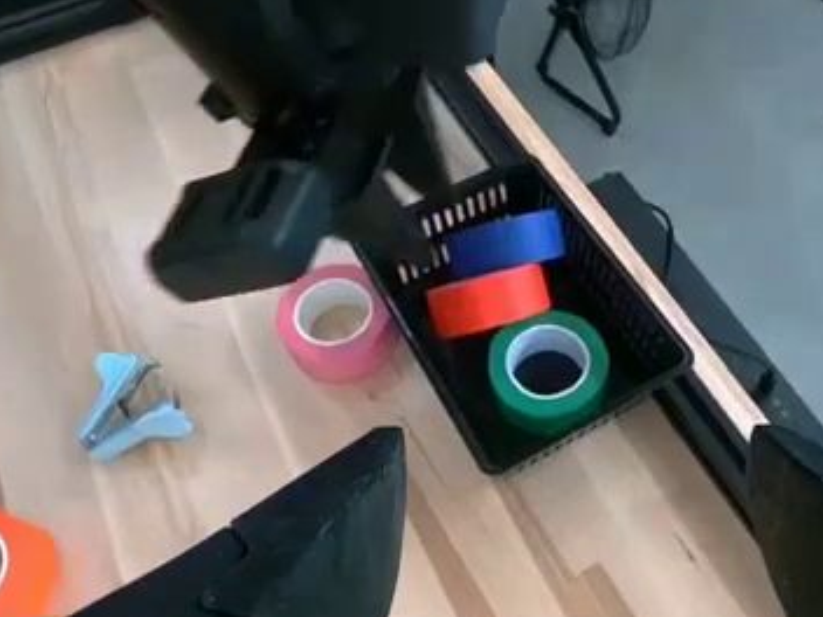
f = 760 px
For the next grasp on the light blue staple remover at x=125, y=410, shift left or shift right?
Left
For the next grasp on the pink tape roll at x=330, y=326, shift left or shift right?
Left
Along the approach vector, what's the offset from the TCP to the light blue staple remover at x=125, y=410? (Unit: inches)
10.1 inches
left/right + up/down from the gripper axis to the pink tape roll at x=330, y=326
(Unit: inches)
Left by 4.6 inches and down by 3.8 inches
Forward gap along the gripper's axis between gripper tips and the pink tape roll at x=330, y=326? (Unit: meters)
0.306 meters
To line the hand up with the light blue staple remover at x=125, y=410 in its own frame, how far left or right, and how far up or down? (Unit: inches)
Left by 8.5 inches and down by 4.9 inches
